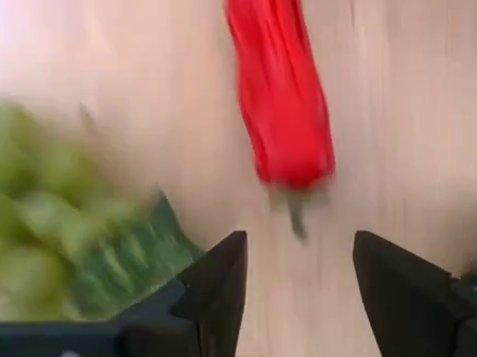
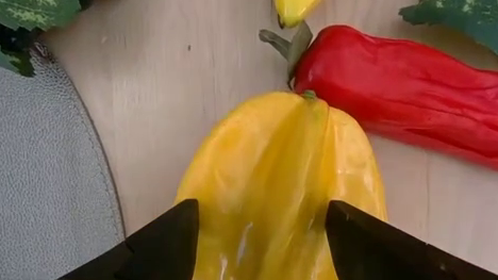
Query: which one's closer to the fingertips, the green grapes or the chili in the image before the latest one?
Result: the chili
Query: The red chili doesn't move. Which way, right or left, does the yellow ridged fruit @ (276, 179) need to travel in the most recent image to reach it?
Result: right
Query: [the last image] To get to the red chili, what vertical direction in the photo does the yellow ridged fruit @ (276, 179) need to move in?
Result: up
